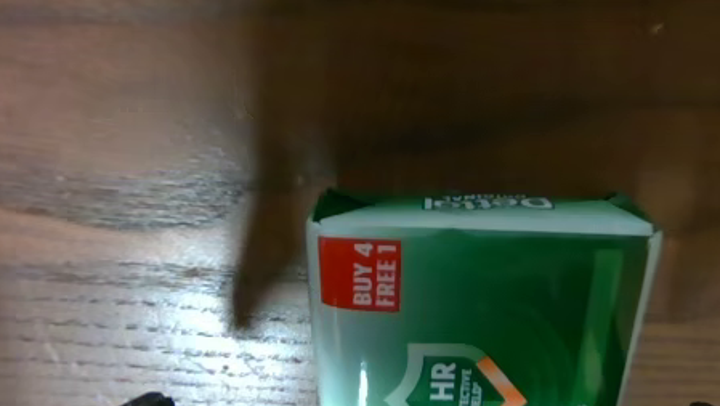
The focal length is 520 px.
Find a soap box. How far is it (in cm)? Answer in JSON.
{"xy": [478, 291], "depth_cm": 8.0}
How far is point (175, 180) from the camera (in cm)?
10.0
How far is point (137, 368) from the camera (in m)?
0.116
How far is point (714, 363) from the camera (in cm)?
11.8
